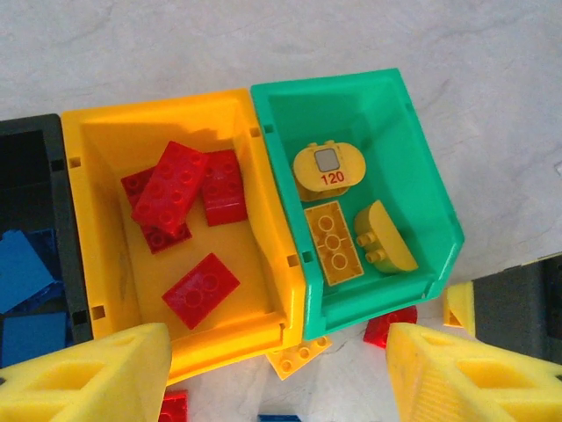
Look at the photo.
- Estimate the straight-line distance from the gripper tips to the yellow-orange lego seen at [332, 239]. Measure in cm.
= 19.8
- How far are the tips of the gripper jaws from the yellow-orange bin seen at [111, 142], in cm?
= 19.9
- Would the gripper still be short of the blue lego seen at [30, 336] after advancing 5 cm in the direction it points?
= yes
- need to line the fingers up with the blue lego seen at [30, 336], which way, left or right?
= left
